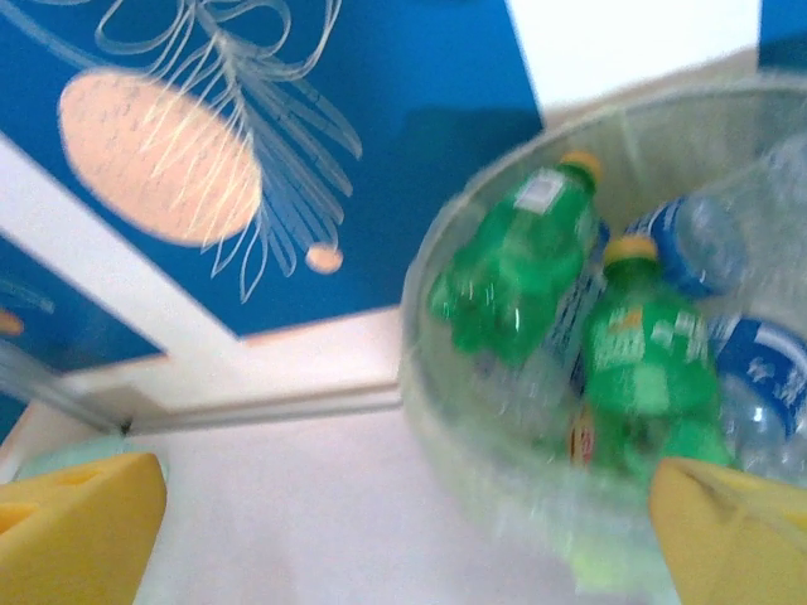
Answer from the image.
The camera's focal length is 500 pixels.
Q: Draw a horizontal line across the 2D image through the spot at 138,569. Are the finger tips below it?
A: No.
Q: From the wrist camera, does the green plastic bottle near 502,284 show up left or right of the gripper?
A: Right.
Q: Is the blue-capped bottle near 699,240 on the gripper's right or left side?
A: Right.
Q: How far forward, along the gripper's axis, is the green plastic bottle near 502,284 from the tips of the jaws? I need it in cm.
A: 15.8 cm.
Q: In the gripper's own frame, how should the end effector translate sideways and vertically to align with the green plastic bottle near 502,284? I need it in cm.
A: 4.8 cm to the right, 3.1 cm down.
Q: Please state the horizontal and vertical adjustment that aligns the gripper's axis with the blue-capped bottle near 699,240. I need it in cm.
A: 17.0 cm to the right, 2.4 cm down.
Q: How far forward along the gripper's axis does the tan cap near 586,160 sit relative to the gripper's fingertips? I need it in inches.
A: 10.2 in.
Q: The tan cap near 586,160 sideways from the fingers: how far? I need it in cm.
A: 11.6 cm to the right.
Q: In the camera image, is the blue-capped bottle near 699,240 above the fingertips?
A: Yes.
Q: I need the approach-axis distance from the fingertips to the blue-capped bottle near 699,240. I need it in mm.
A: 205 mm.
